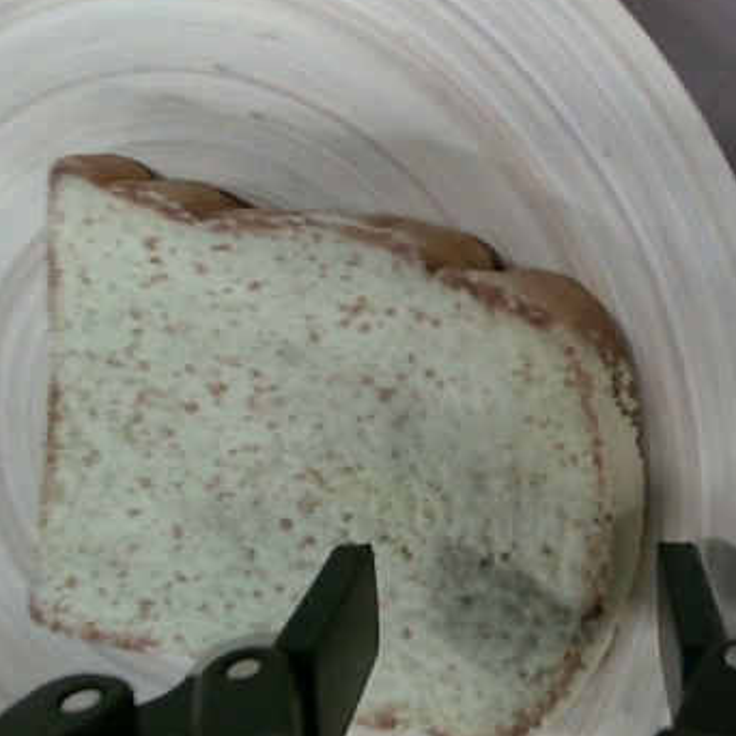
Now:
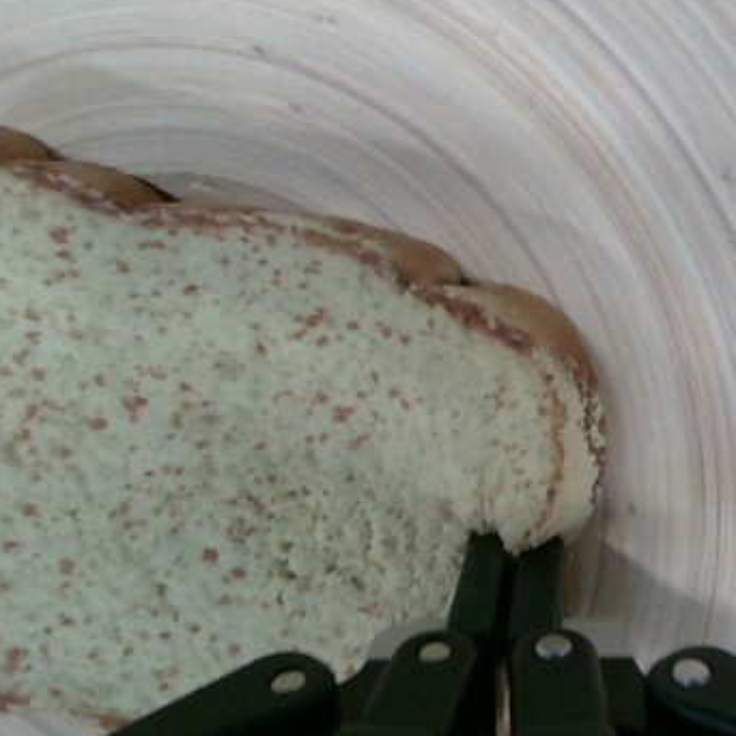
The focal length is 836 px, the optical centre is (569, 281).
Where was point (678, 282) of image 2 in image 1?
[577, 250]
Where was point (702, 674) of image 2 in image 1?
on the gripper
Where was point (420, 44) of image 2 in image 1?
[346, 51]
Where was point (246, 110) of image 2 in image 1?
[217, 121]
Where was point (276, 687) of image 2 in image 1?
on the gripper
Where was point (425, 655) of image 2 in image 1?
on the gripper
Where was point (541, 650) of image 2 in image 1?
on the gripper
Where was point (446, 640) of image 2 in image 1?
on the gripper
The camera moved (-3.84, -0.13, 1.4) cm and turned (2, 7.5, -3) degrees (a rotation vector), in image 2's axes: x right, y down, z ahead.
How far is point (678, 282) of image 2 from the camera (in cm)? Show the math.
In image 1: (577, 250)
Lens distortion: small
Corrected for the turn = (577, 250) rotated by (-2, -7.5, 3) degrees = (468, 277)
Shift in x = 468 − 678 = -210 px
Pixels from centre = 468 − 569 = -101 px
Depth = (focal length × move right − pixels from centre × move ahead) / shift = (836 × (-3.84) − (-101) × 1.4) / (-210) = (-3210.24 − (-141.4)) / (-210) = -3068.84 / (-210) = 14.6 cm
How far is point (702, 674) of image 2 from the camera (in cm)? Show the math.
In image 1: it moves with the camera, so can't triangulate
Depth by eye ≈ 10.8 cm
